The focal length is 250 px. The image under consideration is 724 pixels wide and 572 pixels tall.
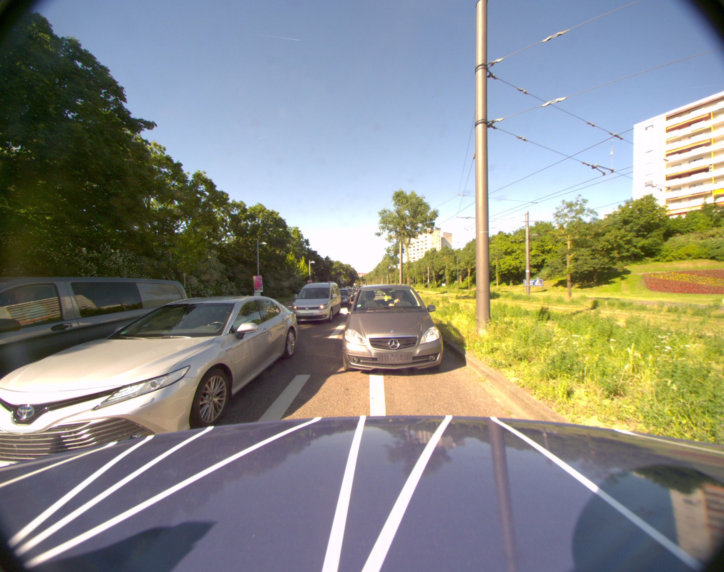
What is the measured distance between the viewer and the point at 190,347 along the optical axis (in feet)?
10.9

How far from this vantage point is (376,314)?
5069mm

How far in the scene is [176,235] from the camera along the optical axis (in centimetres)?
2029

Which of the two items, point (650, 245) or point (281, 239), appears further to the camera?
point (650, 245)

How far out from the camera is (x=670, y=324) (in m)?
9.12

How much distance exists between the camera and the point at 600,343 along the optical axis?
5349 millimetres

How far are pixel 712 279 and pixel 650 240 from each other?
28.6 feet

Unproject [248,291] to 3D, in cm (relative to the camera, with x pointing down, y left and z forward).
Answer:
(32, 1285, 2846)

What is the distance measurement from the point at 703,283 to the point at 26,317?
47453mm

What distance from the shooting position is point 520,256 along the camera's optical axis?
46.8 meters

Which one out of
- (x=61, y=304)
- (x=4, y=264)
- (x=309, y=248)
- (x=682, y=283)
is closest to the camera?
(x=61, y=304)

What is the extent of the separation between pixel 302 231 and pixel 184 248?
39.8 meters

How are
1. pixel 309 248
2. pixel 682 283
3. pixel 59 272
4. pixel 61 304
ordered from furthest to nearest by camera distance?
1. pixel 309 248
2. pixel 682 283
3. pixel 59 272
4. pixel 61 304

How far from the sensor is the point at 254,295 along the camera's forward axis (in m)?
29.4

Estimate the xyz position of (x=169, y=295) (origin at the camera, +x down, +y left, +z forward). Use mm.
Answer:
(147, 4554, 5960)

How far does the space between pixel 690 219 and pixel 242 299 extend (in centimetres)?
6205

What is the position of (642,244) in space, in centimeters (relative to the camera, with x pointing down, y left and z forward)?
(-602, -3817, 3474)

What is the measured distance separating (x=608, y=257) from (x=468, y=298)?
24.7 metres

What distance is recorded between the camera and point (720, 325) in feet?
30.5

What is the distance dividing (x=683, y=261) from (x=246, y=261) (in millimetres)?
55755

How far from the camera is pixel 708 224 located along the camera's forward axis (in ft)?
115

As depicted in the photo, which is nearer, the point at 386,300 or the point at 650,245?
the point at 386,300
